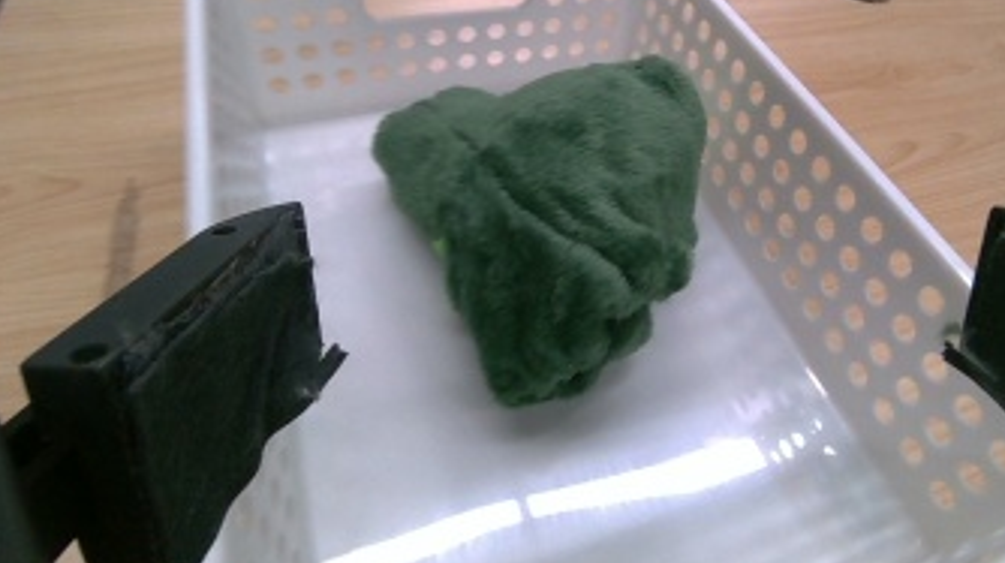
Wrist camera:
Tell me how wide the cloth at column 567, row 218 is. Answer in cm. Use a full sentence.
The real-world width of the cloth at column 567, row 218 is close to 10.7 centimetres.
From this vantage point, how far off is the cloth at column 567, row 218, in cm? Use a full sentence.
The cloth at column 567, row 218 has a depth from the camera of 19.7 centimetres.
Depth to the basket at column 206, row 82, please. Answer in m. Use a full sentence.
The basket at column 206, row 82 lies at roughly 0.207 metres from the camera.
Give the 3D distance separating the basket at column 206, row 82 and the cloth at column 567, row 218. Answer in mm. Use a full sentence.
distance from the basket at column 206, row 82 to the cloth at column 567, row 218 is roughly 124 millimetres
